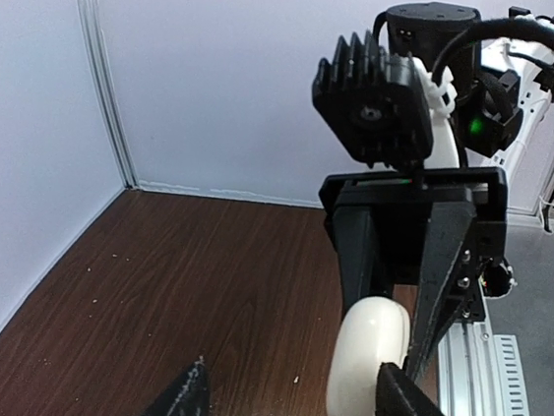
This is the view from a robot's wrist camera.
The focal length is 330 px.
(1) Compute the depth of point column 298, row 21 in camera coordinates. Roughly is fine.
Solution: approx. 0.52 m
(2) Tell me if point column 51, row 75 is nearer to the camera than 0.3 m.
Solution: no
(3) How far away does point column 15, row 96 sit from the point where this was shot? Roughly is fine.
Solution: approx. 0.47 m
